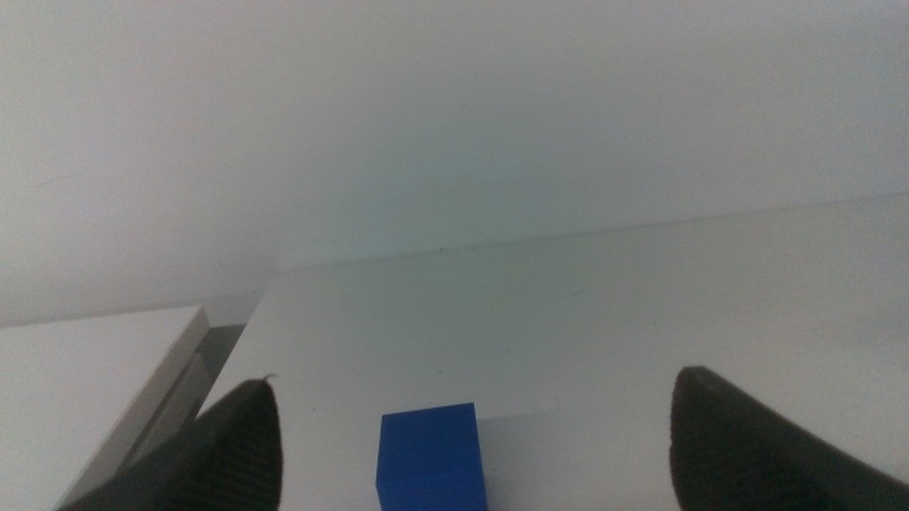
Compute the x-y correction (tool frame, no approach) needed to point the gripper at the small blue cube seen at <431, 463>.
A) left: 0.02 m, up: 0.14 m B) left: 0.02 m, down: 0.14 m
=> B
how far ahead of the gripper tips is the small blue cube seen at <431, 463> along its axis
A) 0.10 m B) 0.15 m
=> B
